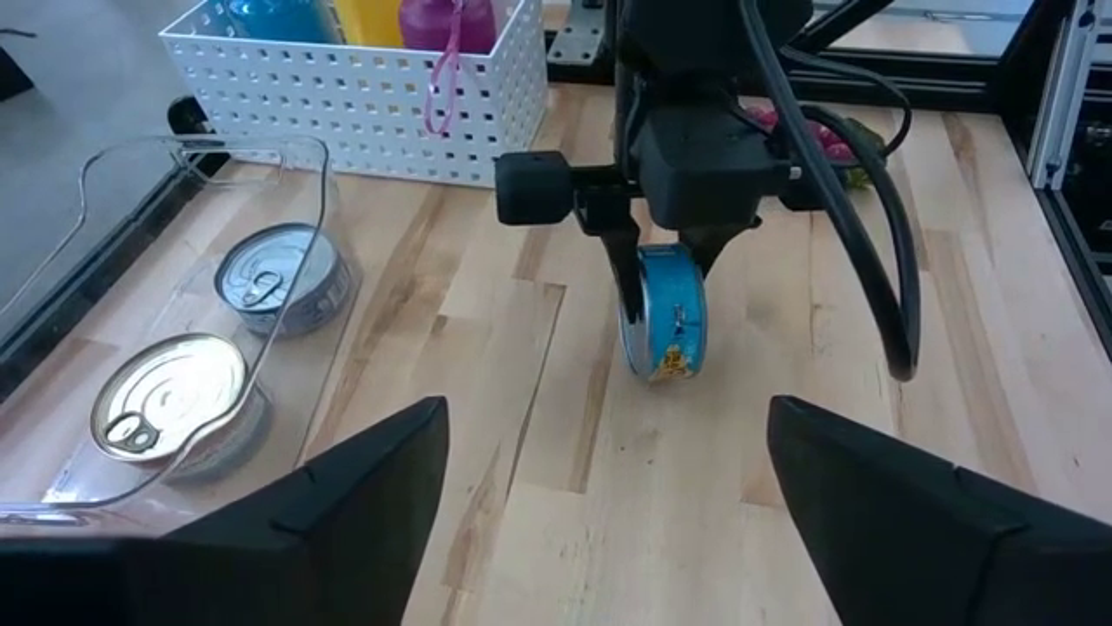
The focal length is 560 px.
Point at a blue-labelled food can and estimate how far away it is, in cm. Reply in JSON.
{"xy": [669, 322], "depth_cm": 31.0}
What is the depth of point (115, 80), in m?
2.37
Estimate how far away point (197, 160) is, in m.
0.52
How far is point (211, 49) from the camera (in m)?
0.44
